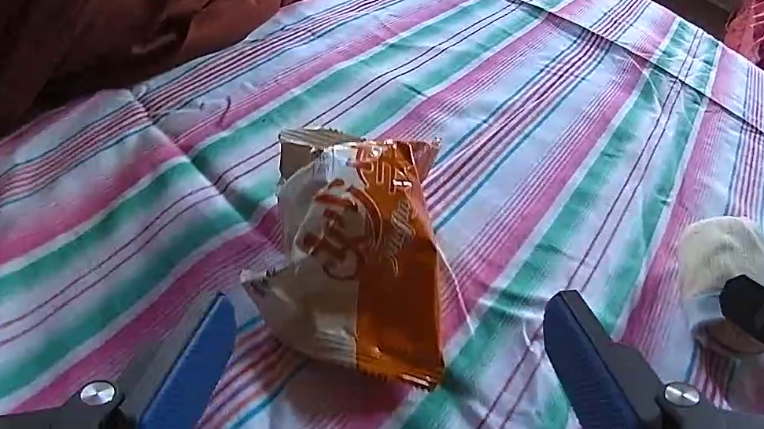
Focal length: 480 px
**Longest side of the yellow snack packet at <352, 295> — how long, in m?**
I make the yellow snack packet at <352, 295> about 0.089 meters.

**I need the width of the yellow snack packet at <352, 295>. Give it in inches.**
About 2.5 inches.

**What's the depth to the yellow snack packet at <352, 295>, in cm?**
About 18.6 centimeters.

